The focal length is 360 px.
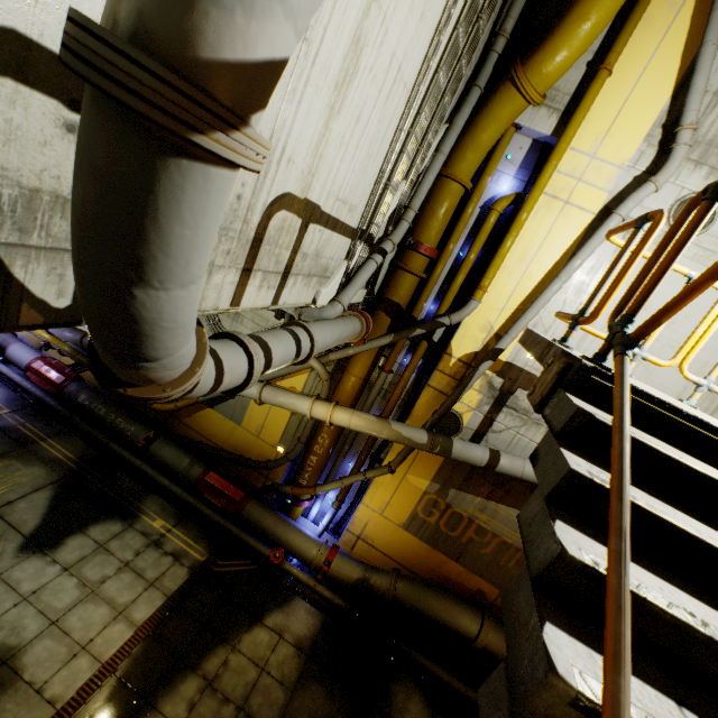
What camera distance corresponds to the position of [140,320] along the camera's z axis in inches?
61.1

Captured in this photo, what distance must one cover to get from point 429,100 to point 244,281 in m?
4.42

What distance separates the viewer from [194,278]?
1559 mm

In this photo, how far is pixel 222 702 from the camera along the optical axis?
667 cm

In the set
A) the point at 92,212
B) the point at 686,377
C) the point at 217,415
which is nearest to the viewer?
the point at 92,212

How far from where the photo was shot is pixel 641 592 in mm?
1526

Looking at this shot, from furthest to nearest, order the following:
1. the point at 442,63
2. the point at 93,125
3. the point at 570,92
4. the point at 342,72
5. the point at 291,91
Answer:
1. the point at 570,92
2. the point at 442,63
3. the point at 342,72
4. the point at 291,91
5. the point at 93,125

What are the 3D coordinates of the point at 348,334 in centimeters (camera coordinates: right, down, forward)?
(-20, -44, 657)

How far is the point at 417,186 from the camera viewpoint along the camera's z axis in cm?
739

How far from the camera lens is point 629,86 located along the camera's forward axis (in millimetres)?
6996

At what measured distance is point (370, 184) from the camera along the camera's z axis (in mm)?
5582

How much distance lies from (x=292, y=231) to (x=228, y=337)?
1496 mm

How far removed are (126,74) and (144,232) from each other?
458mm

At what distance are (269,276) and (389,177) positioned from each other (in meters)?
3.32

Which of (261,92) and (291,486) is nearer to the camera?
(261,92)

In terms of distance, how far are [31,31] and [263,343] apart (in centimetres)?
270

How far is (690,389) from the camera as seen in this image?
7586 millimetres

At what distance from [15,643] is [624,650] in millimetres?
9300

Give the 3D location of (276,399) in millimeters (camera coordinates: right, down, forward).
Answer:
(-2094, 1040, 9117)

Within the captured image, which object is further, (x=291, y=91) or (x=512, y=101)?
(x=512, y=101)

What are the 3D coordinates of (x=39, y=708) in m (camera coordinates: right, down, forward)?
(-5.03, 5.51, 5.66)

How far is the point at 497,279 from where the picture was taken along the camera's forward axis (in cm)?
827

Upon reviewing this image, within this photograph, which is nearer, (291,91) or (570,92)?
(291,91)
